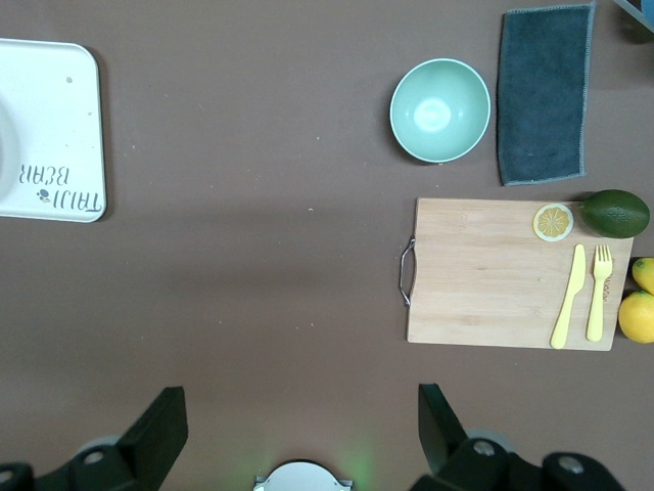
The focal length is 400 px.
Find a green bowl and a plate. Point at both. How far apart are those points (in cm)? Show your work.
Green bowl: at (441, 99), depth ≈ 56.4 cm
Plate: at (51, 118), depth ≈ 60.6 cm
Difference across the image ≈ 59.1 cm
Depth difference = 60.6 - 56.4 = 4.2 cm
Distance = sqrt(difference across the image^2 + depth difference^2) = sqrt(59.1^2 + 4.2^2) = 59.2 cm
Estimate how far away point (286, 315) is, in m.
0.662
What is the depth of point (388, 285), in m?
0.641
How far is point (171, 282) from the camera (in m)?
0.658
